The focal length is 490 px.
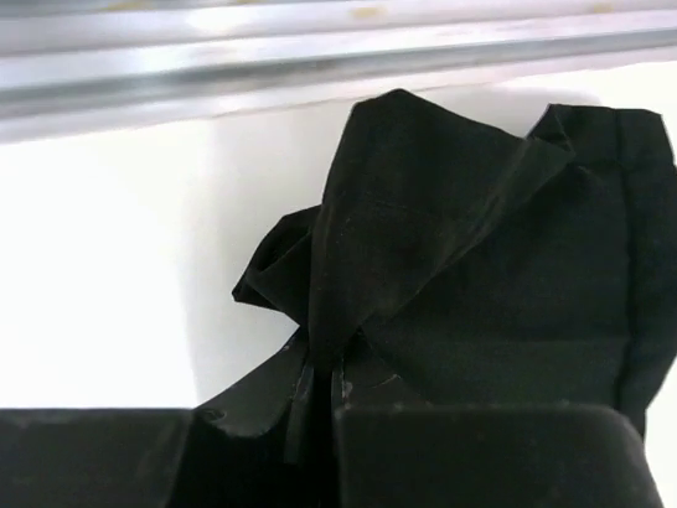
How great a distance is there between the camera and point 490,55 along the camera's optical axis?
20.9 cm

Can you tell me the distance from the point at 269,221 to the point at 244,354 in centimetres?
5.2

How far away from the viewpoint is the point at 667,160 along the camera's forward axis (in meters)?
0.234

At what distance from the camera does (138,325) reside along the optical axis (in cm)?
17.2

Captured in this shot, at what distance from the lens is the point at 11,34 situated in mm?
153

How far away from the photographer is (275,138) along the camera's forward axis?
180 millimetres

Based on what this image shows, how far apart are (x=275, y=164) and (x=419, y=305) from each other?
0.264ft

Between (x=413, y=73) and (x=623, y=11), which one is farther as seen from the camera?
(x=623, y=11)

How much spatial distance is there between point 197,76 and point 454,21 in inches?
4.25

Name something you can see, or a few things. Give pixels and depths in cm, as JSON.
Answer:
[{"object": "trousers", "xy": [480, 267], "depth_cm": 20.8}, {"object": "metal rail", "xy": [332, 55], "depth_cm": 18.6}]

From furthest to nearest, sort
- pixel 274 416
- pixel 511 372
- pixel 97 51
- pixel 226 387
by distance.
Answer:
pixel 511 372 → pixel 226 387 → pixel 97 51 → pixel 274 416

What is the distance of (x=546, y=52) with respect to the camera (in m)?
0.218

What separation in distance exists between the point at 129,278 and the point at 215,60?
8.1 cm

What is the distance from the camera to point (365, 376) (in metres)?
0.093

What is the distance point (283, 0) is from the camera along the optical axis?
0.585 feet

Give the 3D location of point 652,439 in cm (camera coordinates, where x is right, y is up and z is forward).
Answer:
(18.0, -10.6, 26.3)

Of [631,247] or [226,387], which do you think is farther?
[631,247]

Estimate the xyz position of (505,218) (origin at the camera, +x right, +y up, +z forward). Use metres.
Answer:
(0.073, 0.015, 0.209)
